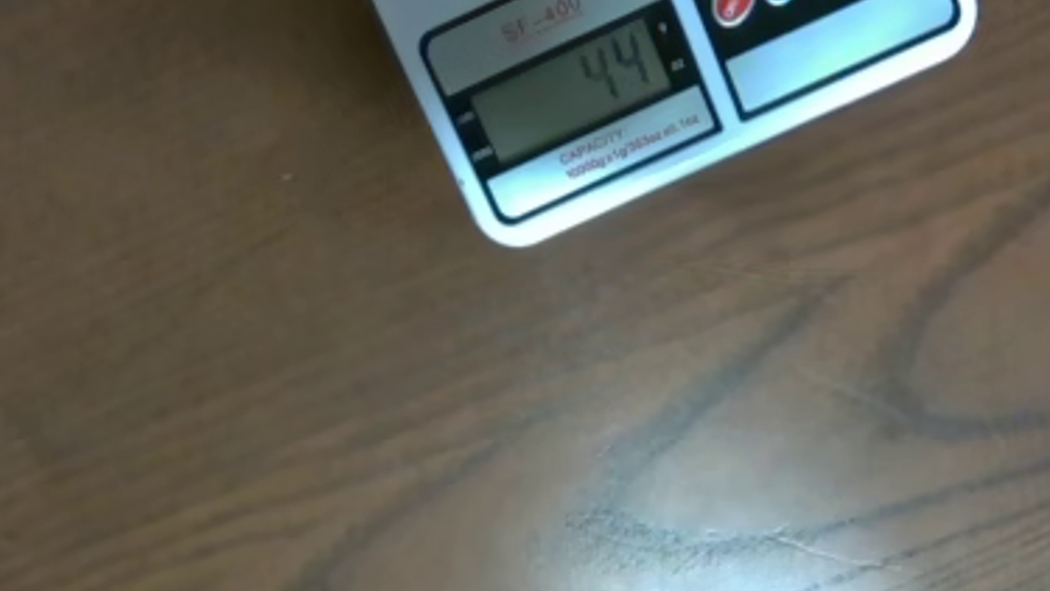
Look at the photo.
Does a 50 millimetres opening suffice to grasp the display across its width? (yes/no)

yes

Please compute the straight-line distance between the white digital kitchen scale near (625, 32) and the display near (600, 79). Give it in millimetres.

14 millimetres

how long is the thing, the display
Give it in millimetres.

51 millimetres

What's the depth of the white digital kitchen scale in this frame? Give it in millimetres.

247 millimetres

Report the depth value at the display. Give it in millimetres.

249 millimetres

